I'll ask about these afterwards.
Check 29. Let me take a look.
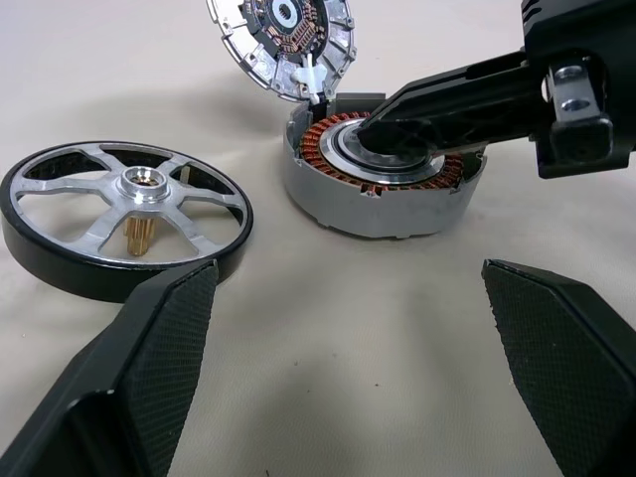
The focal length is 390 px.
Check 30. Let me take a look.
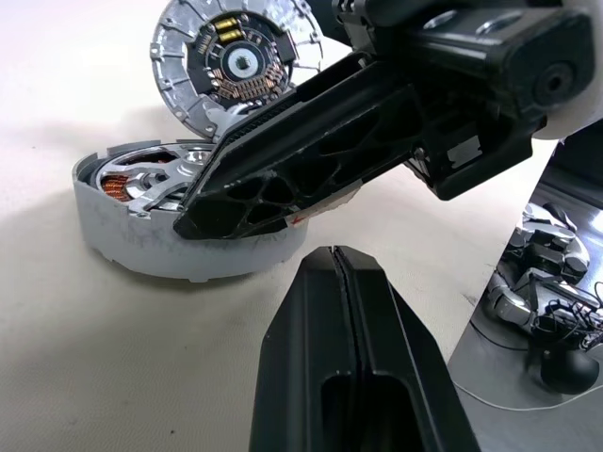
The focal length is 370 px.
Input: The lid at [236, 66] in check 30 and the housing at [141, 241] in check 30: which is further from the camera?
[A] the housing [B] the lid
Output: B
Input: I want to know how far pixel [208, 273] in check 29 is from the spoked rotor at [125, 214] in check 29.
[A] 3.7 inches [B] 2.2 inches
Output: B
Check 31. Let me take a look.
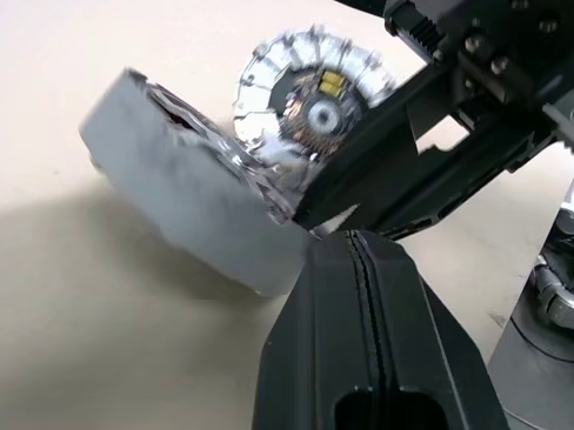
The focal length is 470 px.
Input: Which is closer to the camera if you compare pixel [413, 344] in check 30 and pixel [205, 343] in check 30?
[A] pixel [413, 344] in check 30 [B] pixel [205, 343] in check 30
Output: A
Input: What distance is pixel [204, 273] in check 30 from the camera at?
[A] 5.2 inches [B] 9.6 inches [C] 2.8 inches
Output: A
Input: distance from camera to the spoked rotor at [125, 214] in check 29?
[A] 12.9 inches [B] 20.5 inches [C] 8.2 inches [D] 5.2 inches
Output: D
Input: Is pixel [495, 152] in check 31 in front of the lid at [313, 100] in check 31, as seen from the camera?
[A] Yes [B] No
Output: A
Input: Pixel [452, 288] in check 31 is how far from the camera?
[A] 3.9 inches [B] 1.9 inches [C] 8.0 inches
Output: C
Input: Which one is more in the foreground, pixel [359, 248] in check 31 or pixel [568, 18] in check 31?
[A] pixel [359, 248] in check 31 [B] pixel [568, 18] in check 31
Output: A
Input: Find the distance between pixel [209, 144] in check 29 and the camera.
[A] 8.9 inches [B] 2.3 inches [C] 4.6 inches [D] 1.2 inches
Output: A
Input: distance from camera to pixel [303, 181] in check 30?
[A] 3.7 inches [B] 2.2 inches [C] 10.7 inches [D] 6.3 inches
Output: A
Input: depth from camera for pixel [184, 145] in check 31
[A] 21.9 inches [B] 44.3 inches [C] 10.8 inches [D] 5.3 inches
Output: D
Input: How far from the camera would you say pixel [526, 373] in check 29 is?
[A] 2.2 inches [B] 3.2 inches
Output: B
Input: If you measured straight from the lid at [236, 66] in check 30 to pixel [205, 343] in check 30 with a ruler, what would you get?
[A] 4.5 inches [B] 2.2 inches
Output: A
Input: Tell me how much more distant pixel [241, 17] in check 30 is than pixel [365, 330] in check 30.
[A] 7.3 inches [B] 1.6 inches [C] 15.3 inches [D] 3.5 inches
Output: D
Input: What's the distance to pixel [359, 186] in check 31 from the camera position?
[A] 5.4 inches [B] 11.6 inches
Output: A
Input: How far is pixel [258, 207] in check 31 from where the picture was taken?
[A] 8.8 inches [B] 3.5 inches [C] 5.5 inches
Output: C
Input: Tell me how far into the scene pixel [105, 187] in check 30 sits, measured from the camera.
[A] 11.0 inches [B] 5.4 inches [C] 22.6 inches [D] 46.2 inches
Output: B
